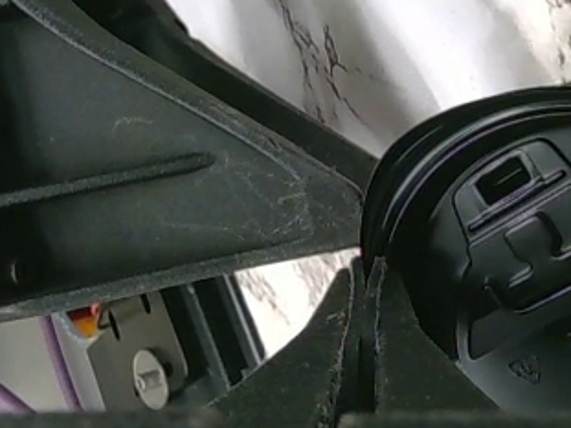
what depth is the point at 212,248 at
I need it in centimetres. Reply in plain English.

15.3 cm from the camera.

Measure the straight-line distance from the point at 472,37 to the point at 212,248. I need it in centimetres. Reply in plain English.

~9.5 cm

What is the distance between the camera and the point at 144,327, in centimetres? Reply in plain English.

About 36.2 cm.

Tell me the distance from the camera to the point at 533,153. I need it in centimetres. Reply in plain English.

It's about 13.7 cm away.

